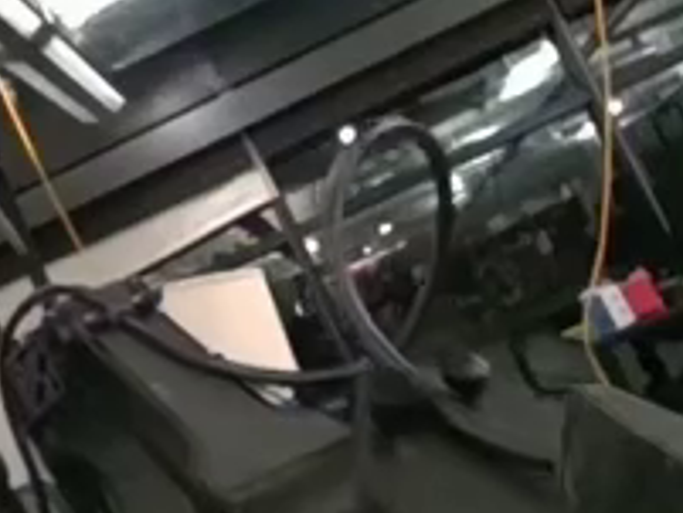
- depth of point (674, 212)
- 4.40 metres.
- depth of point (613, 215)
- 4.45 metres.
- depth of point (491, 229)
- 4.50 metres.
